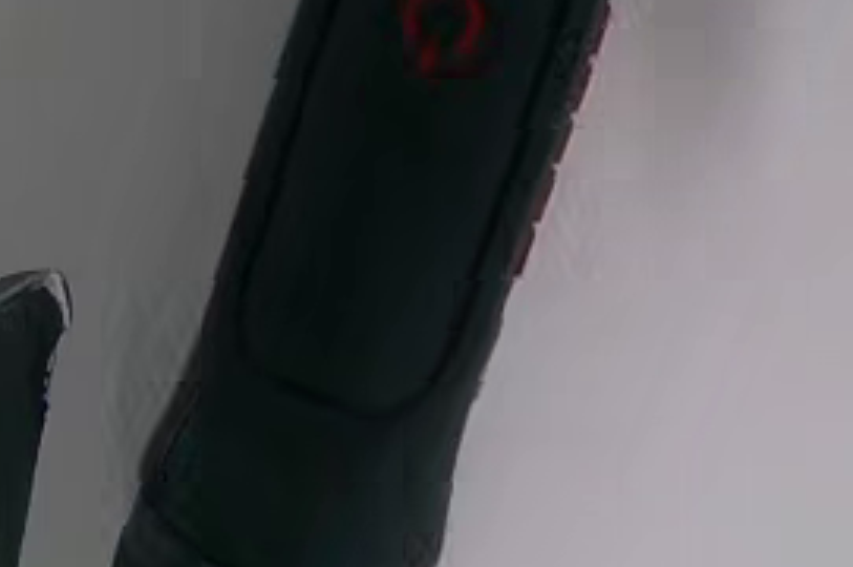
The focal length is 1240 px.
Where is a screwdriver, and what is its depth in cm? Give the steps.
Position in the image: (281, 543)
Edges: (251, 166), (527, 254)
Size in pixels = sqrt((527 - 251)^2 + (254 - 166)^2) = 290 px
Actual size: about 3.0 cm
Depth = focal length * actual size / size in pixels = 1240 * 3.0 / 290 = 12.8 cm
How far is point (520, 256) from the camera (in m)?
0.130
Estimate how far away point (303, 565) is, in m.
0.130
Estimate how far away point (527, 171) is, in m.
0.124
